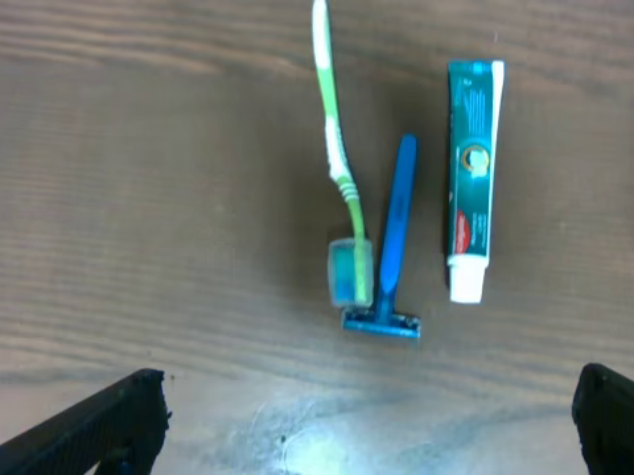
**Question:** how far ahead of the gripper tips is the toothpaste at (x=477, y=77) along its axis
In millimetres, please. Return JSON.
**Answer:** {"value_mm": 198}

**Question:** The toothpaste - up or down from the gripper axis in the wrist image? Return JSON.
**Answer:** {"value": "up"}

**Question:** What is the lateral distance, with direction, from the gripper tips to the toothbrush at (x=338, y=166)? In millimetres, please. Return JSON. Count left as positive.
**Answer:** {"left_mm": 12}

**Question:** how far is the toothbrush at (x=338, y=166) in front of gripper along the direction its pointing
In millimetres, please. Return JSON.
**Answer:** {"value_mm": 171}

**Question:** Is the target, the toothpaste, left or right of where the fingers are? Return JSON.
**Answer:** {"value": "right"}

**Question:** how much left or right till im lined up with the blue razor
In millimetres, please. Return JSON. Count left as positive.
**Answer:** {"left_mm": -9}

**Question:** Along the direction of approach, how far does the blue razor lie ahead of the tips? In millimetres, please. Return JSON.
**Answer:** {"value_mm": 115}

